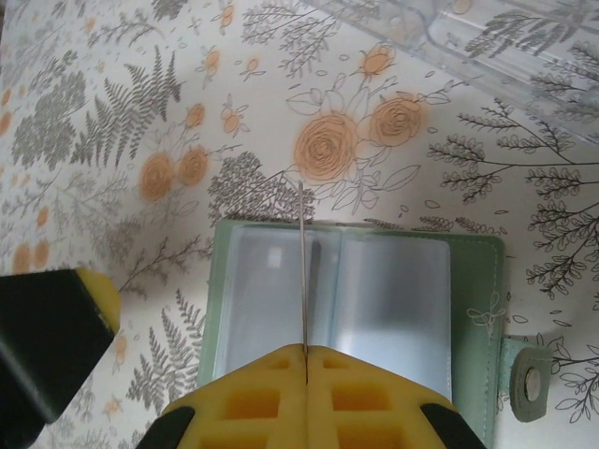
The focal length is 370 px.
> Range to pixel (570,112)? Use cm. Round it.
15 cm
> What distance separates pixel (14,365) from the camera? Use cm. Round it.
13 cm
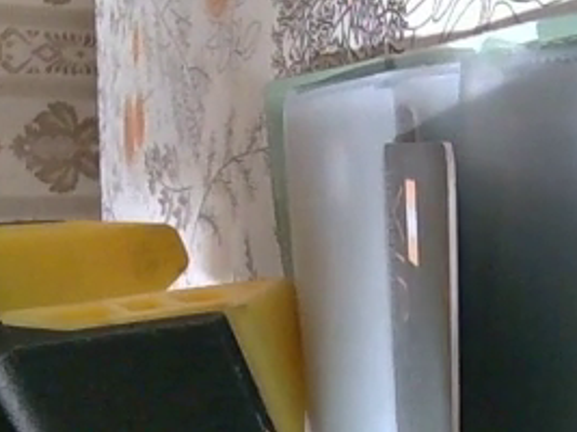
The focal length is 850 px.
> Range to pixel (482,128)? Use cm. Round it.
11 cm
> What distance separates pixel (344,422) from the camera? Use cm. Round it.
16 cm
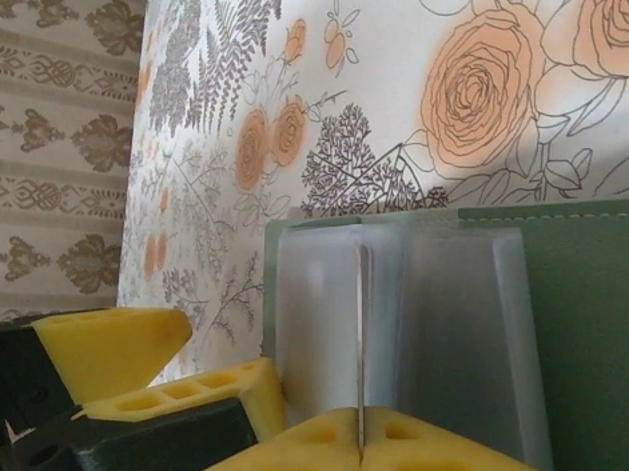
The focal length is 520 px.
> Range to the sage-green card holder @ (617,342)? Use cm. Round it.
8 cm
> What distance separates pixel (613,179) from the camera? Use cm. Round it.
9 cm
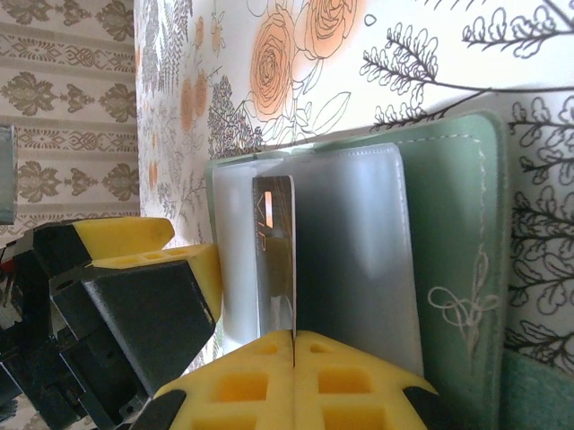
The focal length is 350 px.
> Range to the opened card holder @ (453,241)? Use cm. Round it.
7 cm
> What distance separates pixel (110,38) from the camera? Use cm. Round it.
61 cm
